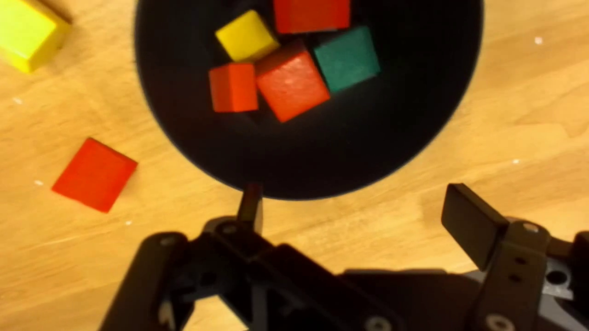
Query: Counting objects from the left edge of the photo, would the small yellow block at (x=246, y=38) be counted before the green block at (x=346, y=56)?
Result: yes
Query: To drag a cursor across this photo from the small yellow block at (x=246, y=38) to the green block at (x=346, y=56), which way would you move the mouse, right or left?
Result: right
